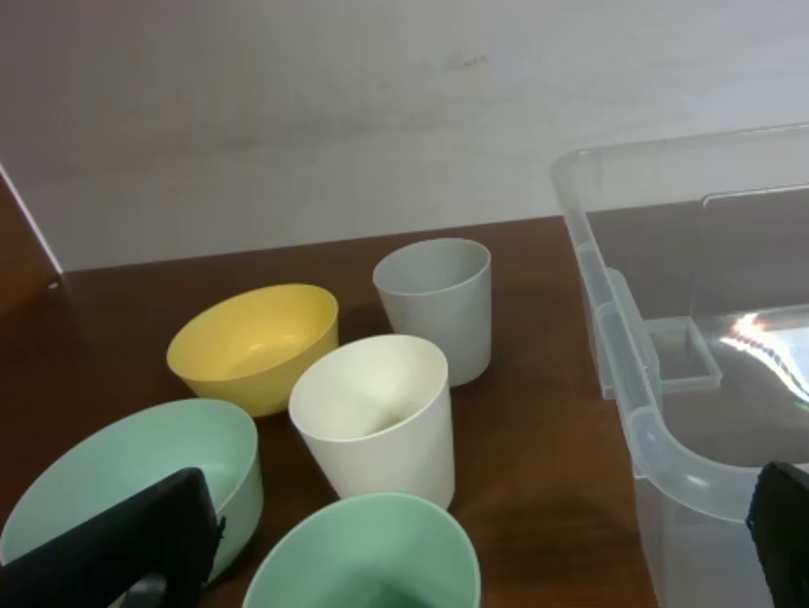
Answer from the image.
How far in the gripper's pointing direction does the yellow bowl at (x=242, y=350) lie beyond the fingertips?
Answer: 309 mm
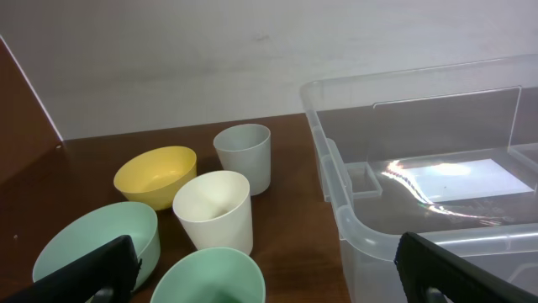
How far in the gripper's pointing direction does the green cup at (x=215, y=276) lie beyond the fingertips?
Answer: 79 mm
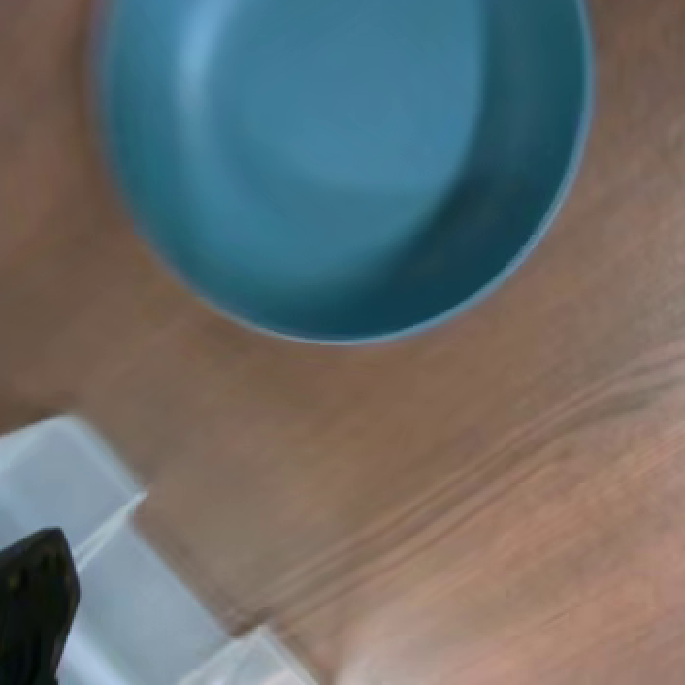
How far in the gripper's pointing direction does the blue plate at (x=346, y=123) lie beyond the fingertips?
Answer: 239 mm
